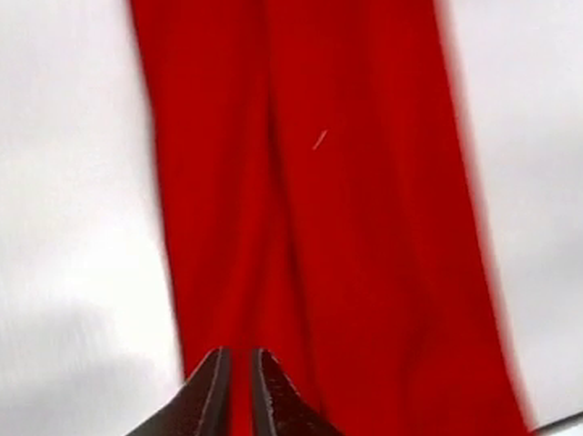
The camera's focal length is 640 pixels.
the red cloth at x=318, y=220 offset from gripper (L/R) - right by 4cm
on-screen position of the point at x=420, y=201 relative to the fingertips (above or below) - above
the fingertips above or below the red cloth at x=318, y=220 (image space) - below
